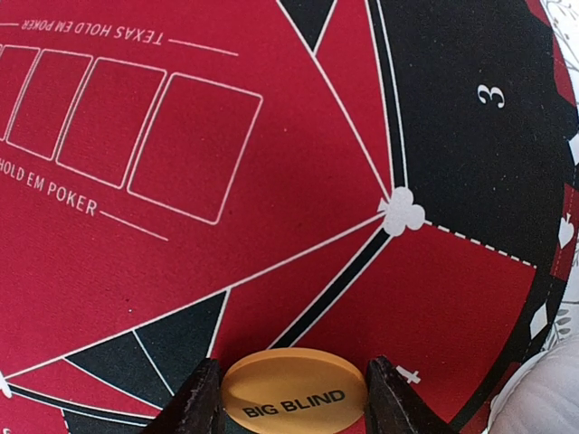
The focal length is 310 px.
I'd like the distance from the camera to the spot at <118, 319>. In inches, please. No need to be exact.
About 4 in.

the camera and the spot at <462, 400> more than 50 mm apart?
yes

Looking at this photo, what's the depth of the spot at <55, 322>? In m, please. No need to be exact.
I'd say 0.09 m.

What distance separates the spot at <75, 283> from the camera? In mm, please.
The spot at <75, 283> sits about 95 mm away.

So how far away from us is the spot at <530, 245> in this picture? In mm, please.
Somewhere near 101 mm.

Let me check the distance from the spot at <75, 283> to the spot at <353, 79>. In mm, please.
About 126 mm.

